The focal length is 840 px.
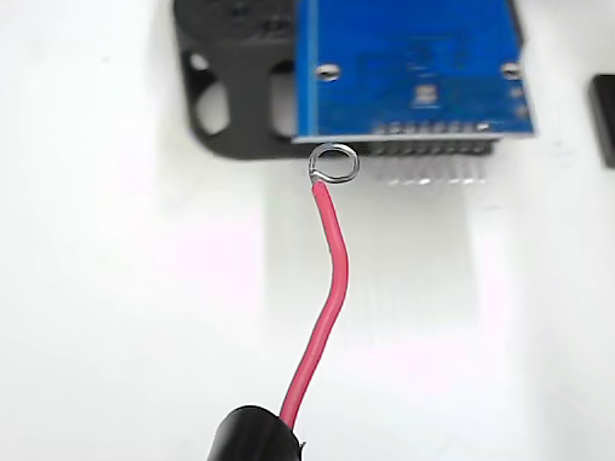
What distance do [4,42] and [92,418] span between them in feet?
0.829

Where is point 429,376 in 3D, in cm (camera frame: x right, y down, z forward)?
(4.8, 5.8, 32.8)

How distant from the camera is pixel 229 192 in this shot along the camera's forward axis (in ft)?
1.260

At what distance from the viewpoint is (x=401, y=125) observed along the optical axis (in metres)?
0.304

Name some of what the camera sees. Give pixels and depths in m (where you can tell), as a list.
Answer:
- red wire [337,288]
- blue circuit board [409,46]: 0.329 m
- ring terminal [335,163]

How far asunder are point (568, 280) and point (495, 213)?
1.80 inches

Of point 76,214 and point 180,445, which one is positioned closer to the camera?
point 180,445

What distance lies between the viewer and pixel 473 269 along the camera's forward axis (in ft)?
1.163

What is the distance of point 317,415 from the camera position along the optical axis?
321 mm

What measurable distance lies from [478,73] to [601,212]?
10.0cm

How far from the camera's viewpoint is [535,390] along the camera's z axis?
0.321 m

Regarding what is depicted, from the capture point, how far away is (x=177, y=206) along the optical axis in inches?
15.03

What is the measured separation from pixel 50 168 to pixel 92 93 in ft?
0.172

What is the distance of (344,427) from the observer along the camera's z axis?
31.7cm

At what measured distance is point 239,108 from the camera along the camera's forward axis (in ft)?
1.206

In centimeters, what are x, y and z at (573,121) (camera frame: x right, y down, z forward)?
(13.2, -5.6, 39.9)

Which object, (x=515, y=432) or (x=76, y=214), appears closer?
(x=515, y=432)
